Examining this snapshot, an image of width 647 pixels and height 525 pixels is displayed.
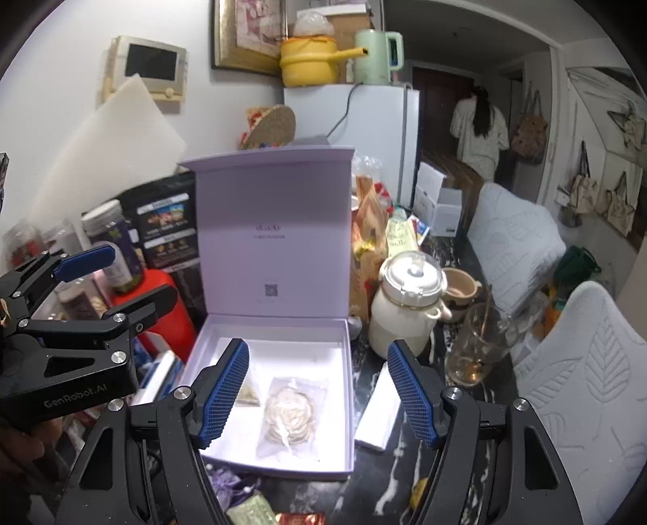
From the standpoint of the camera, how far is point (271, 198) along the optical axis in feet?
1.04

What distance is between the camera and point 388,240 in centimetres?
55.5

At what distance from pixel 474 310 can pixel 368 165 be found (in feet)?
1.56

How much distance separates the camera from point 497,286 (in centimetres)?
49.0

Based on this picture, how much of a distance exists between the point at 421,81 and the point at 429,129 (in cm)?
74.2

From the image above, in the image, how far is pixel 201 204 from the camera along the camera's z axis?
323 mm

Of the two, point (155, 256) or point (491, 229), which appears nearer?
point (155, 256)

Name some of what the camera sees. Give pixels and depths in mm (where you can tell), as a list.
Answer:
- glass [477,347]
- cream lidded pot [409,303]: 288 mm
- white flat packet [380,412]: 277 mm
- red container [176,331]: 304 mm
- open lilac gift box [344,347]

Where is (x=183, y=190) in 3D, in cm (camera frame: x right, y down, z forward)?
(-19.9, -12.7, 31.5)

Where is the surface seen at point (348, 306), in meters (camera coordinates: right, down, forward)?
(0.044, 0.045, 0.359)

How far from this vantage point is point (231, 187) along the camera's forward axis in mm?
315

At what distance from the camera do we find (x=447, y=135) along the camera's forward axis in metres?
2.81

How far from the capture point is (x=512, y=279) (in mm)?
438

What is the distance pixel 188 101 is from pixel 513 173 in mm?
2531

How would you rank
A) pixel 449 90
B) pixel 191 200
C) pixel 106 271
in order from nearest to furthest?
pixel 106 271 → pixel 191 200 → pixel 449 90

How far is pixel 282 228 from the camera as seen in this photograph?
329mm

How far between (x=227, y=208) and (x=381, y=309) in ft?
0.83

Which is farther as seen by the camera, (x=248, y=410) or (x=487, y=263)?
(x=487, y=263)
